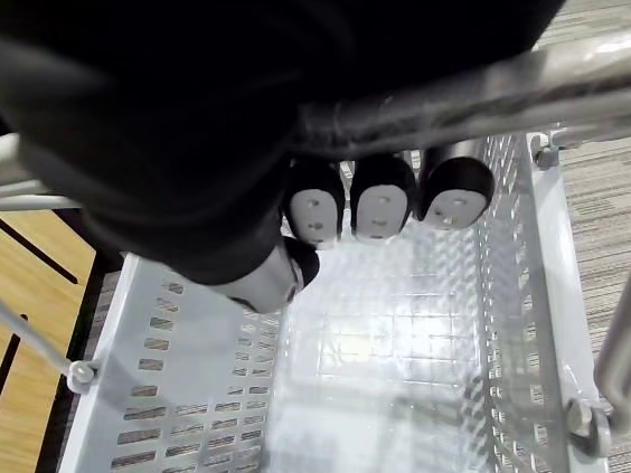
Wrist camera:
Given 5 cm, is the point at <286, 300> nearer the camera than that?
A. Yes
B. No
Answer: B
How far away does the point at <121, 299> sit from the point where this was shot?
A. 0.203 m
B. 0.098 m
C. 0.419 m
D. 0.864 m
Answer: A
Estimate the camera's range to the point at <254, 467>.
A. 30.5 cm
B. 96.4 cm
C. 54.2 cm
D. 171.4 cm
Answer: A
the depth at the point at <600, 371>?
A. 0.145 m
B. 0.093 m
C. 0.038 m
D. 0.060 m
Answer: B
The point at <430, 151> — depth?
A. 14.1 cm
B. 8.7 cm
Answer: B
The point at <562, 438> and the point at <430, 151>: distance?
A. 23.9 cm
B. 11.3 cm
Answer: B
